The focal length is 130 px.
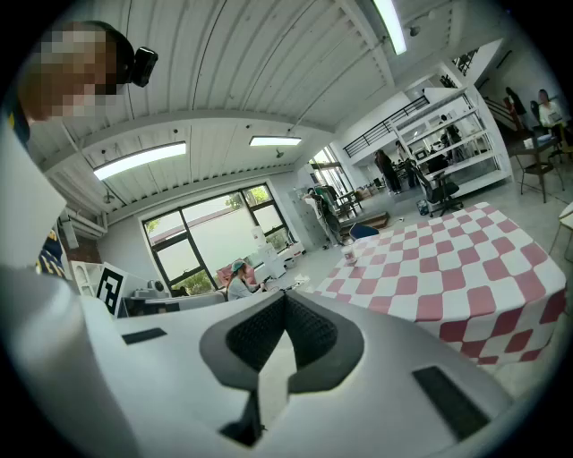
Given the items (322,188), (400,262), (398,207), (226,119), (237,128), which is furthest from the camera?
(322,188)

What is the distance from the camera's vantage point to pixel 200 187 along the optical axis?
282.7cm

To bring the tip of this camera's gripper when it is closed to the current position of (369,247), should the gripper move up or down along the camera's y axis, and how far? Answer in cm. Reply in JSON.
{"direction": "down", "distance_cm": 7.0}

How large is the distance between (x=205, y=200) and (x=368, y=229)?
3.63 meters

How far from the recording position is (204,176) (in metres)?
2.81

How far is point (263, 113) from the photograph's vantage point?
1.86 metres

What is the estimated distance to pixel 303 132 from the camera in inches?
114.69

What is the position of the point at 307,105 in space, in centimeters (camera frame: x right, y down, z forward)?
(39.5, -228.5, 204.1)

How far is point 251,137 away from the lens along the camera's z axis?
235.3 cm

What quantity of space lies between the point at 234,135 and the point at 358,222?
11.897ft

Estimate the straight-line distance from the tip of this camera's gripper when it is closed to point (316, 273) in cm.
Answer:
263.4

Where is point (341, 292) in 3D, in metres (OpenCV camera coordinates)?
(0.211, 0.260, 0.468)

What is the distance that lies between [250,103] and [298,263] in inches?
138.10

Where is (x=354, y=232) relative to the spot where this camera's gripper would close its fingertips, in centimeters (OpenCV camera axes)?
(57.1, 0.2, 95.4)

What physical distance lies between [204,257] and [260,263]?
58.80 inches

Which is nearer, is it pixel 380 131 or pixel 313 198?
pixel 313 198

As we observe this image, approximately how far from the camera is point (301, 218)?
369.9 cm

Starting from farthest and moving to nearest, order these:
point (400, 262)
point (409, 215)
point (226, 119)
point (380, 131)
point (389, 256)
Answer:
point (380, 131) > point (409, 215) > point (226, 119) > point (389, 256) > point (400, 262)

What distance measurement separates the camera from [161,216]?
2.51m

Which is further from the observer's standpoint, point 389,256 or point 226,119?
point 226,119

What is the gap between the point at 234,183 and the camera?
3.46 m

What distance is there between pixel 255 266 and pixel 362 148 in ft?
23.34

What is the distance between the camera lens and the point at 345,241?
3.25 meters

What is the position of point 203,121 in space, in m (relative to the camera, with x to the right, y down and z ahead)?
(-1.079, -1.361, 1.331)

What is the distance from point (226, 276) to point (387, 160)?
544.0cm

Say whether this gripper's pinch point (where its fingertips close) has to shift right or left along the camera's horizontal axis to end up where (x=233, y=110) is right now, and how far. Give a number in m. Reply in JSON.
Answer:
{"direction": "left", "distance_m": 0.772}
